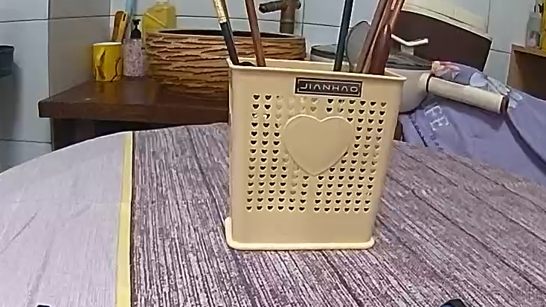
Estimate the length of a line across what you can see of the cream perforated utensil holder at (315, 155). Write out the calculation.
True span ≈ 13.1 cm
Edge pixels: (229, 153), (388, 157)
Apparent span = √((388 - 229)² + (157 - 153)²) = 159 px
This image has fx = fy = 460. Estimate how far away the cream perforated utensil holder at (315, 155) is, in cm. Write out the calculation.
Depth = focal length · true span / apparent span = 460 · 13.1 / 159 = 37.9 cm
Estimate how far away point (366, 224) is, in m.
0.393
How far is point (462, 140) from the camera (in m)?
0.865
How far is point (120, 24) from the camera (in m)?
1.254
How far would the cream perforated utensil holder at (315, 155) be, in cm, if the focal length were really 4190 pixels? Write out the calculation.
Depth = focal length · true span / apparent span = 4190 · 13.1 / 159 = 345.2 cm
